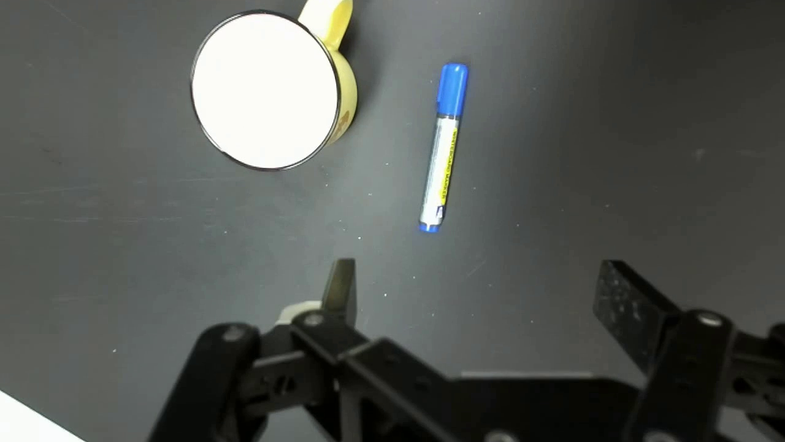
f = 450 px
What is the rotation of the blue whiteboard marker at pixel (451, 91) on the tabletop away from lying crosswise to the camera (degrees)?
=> approximately 83°
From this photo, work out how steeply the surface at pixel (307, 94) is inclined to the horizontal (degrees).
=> approximately 1°
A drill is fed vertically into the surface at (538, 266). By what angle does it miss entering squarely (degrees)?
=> approximately 0°
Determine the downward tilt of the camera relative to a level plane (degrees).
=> approximately 73°
